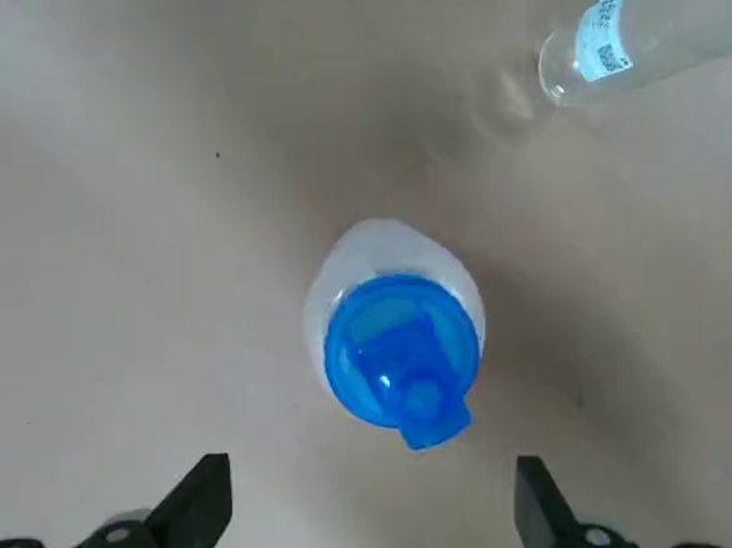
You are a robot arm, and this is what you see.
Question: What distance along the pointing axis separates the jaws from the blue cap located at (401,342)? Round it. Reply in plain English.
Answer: The fingertips would draw even with the blue cap located at (401,342) after a forward move of 1 inch.

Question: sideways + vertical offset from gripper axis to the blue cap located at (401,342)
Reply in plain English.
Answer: To line the gripper up with the blue cap located at (401,342) in its own frame, it should move 0.8 centimetres to the right and 3.4 centimetres up.

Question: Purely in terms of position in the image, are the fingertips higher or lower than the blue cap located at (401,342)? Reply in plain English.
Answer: The fingertips are lower in the image.

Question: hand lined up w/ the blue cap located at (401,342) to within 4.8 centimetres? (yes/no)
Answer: Yes

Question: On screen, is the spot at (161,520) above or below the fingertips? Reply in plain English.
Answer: In the picture, the spot at (161,520) is below the fingertips.

